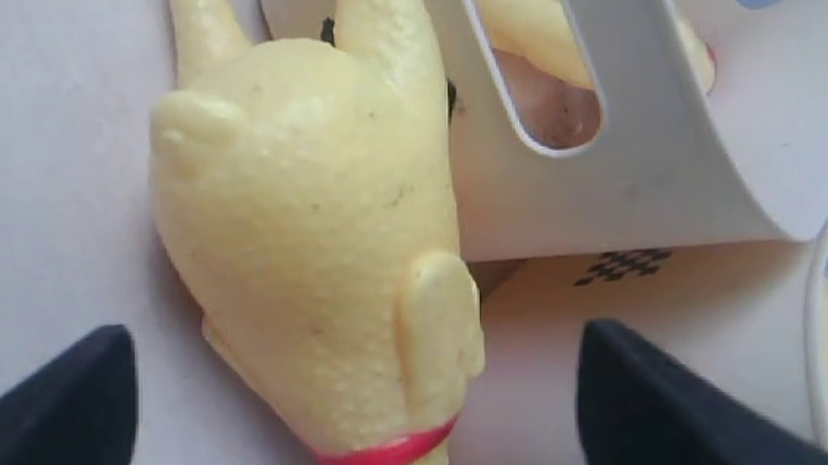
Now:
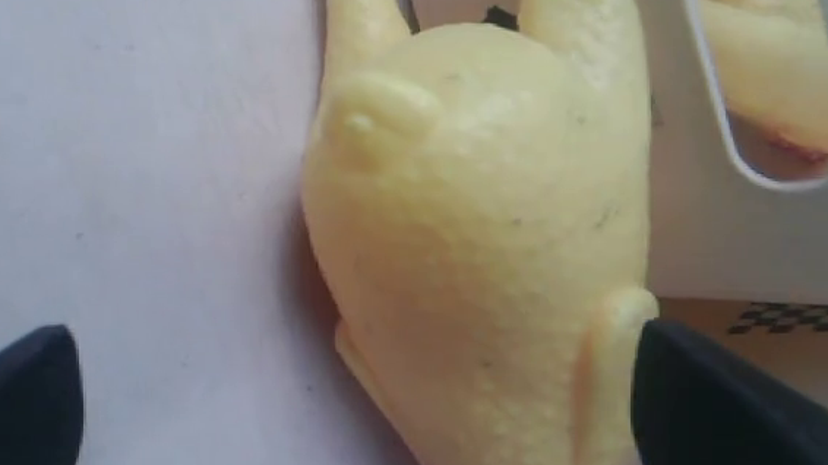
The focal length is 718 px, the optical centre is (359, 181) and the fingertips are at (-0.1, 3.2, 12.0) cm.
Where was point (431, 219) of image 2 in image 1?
[244, 211]
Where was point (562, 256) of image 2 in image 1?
[363, 231]
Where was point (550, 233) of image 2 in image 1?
[348, 212]
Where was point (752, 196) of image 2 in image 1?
[541, 165]
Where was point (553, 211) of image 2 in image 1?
[348, 194]
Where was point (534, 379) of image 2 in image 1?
[360, 339]
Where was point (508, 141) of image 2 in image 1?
[302, 139]
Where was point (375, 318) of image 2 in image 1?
[220, 302]
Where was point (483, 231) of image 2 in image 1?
[289, 217]
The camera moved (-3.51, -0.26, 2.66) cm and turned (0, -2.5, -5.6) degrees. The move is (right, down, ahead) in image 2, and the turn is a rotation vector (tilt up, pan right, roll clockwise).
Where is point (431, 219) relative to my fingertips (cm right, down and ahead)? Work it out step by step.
In image 1: (244, 211)
Lens distortion: small
Corrected for the turn = (244, 211) rotated by (0, 2.5, 5.6) degrees = (274, 201)
Shift in x = 274 - 431 = -157 px
Pixels from centre = 274 - 359 = -85 px
Depth = (focal length * move right - pixels from centre * move ahead) / shift = (718 * (-3.51) - (-85) * 2.66) / (-157) = (-2520.18 - (-226.1)) / (-157) = -2294.08 / (-157) = 14.6 cm
Right of the camera = (x - centre x) * depth / focal length = (431 - 359) * 14.6 / 718 = 1.5 cm
Down from the camera = (y - centre y) * depth / focal length = (219 - 181) * 14.6 / 718 = 0.8 cm
Offset = (right, down, depth) - fingertips = (1.5, 0.8, 14.6) - (-0.1, 3.2, 12.0) = (1.6, -2.4, 2.6) cm
If I closed now, would that point be between the fingertips? no
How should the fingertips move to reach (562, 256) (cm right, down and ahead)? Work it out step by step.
In image 1: (363, 231)
Lens distortion: small
Corrected for the turn = (363, 231) rotated by (0, 2.5, 5.6) degrees = (389, 233)
Shift in x = 389 - 562 = -173 px
Pixels from centre = 389 - 359 = 30 px
Depth = (focal length * move right - pixels from centre * move ahead) / shift = (718 * (-3.51) - 30 * 2.66) / (-173) = (-2520.18 - 79.8) / (-173) = -2599.98 / (-173) = 15.0 cm
Right of the camera = (x - centre x) * depth / focal length = (562 - 359) * 15.0 / 718 = 4.2 cm
Down from the camera = (y - centre y) * depth / focal length = (256 - 181) * 15.0 / 718 = 1.6 cm
Offset = (right, down, depth) - fingertips = (4.2, 1.6, 15.0) - (-0.1, 3.2, 12.0) = (4.3, -1.6, 3.0) cm
If I closed now, would that point be between the fingertips? no
